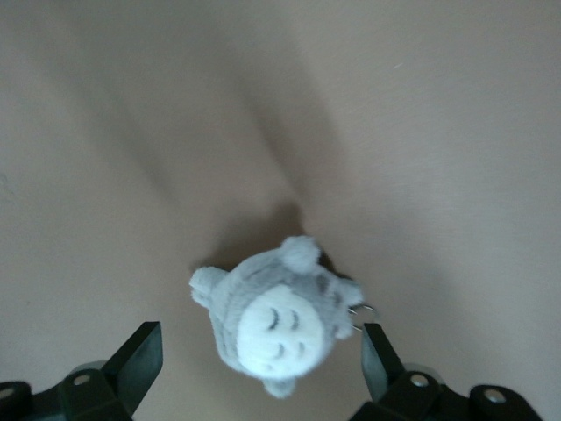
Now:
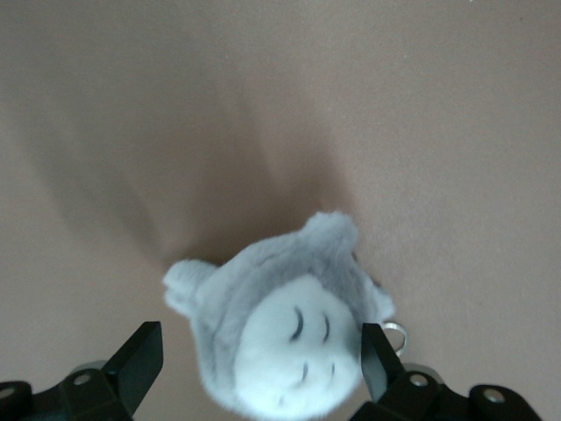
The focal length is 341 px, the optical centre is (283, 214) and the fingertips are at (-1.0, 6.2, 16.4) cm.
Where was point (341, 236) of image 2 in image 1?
[305, 255]
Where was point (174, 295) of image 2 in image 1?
[198, 293]
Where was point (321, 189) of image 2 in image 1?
[299, 212]
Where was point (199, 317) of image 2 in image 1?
[213, 311]
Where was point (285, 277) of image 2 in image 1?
[264, 288]
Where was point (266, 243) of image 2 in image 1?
[256, 259]
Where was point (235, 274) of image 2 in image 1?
[232, 285]
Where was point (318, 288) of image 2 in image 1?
[288, 294]
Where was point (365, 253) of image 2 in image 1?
[337, 254]
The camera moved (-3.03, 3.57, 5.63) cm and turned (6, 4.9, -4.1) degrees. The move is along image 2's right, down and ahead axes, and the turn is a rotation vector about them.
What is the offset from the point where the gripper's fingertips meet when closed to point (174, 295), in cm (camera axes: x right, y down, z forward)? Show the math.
Same point in image 1: (198, 293)
Lens distortion: small
Corrected for the turn = (198, 293) rotated by (-6, -4.9, 4.1) degrees = (156, 327)
Parallax in y = 327 - 295 = 32 px
Pixels from centre = 327 - 214 = 113 px
Depth = (focal length * move down - pixels from centre * move ahead) / parallax = (341 * 3.57 - 113 * 5.63) / 32 = (1217.37 - 636.19) / 32 = 581.18 / 32 = 18.2 cm
Right of the camera = (x - centre x) * depth / focal length = (174 - 283) * 18.2 / 341 = -5.8 cm
Down from the camera = (y - centre y) * depth / focal length = (295 - 214) * 18.2 / 341 = 4.3 cm
From the fingertips = (right, down, depth) - fingertips = (-5.8, 4.3, 18.2) - (-1.0, 6.2, 16.4) = (-4.8, -1.9, 1.8) cm
If I closed now, would that point be between the fingertips? no
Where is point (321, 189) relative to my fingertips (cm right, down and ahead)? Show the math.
Same point in image 1: (299, 212)
Lens distortion: small
Corrected for the turn = (299, 212) rotated by (-6, -4.9, 4.1) degrees = (269, 248)
Parallax in y = 248 - 189 = 59 px
Pixels from centre = 248 - 214 = 34 px
Depth = (focal length * move down - pixels from centre * move ahead) / parallax = (341 * 3.57 - 34 * 5.63) / 59 = (1217.37 - 191.42) / 59 = 1025.95 / 59 = 17.4 cm
Right of the camera = (x - centre x) * depth / focal length = (321 - 283) * 17.4 / 341 = 1.9 cm
Down from the camera = (y - centre y) * depth / focal length = (189 - 214) * 17.4 / 341 = -1.3 cm
From the fingertips = (right, down, depth) - fingertips = (1.9, -1.3, 17.4) - (-1.0, 6.2, 16.4) = (2.9, -7.5, 1.0) cm
If I closed now, would that point be between the fingertips? no
